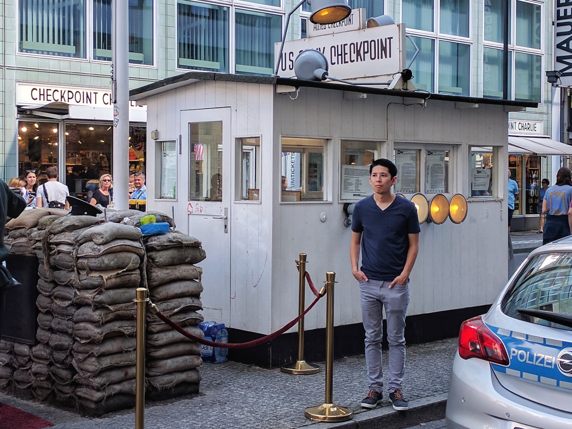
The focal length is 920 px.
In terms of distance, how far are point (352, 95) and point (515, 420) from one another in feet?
15.4

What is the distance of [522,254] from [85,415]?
611 inches

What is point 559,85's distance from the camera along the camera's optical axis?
32.7 meters

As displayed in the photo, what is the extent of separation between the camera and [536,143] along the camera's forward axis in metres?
28.3

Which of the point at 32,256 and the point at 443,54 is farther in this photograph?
the point at 443,54

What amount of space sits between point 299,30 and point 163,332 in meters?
17.6

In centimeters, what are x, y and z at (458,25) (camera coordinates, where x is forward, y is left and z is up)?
(2826, -528, 582)

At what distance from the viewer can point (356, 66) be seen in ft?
32.0

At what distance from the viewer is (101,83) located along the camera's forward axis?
1997 centimetres

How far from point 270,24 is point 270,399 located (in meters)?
17.0

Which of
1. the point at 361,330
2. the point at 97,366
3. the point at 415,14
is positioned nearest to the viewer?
the point at 97,366

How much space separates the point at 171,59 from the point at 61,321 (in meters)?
14.8

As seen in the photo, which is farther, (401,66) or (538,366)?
(401,66)

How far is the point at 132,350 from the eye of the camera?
677cm

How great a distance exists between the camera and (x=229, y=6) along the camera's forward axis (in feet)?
72.4

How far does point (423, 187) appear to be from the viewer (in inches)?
375

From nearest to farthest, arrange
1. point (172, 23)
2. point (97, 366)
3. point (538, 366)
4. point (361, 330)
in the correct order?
point (538, 366) < point (97, 366) < point (361, 330) < point (172, 23)

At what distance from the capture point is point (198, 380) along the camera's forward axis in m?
7.24

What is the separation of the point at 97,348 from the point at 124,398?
18.8 inches

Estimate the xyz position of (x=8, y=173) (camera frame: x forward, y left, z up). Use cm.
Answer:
(1865, 563, 83)

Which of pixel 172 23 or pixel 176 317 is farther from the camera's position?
pixel 172 23

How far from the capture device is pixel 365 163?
29.8ft

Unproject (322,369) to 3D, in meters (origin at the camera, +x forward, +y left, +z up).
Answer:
(8.32, -0.32, -1.38)
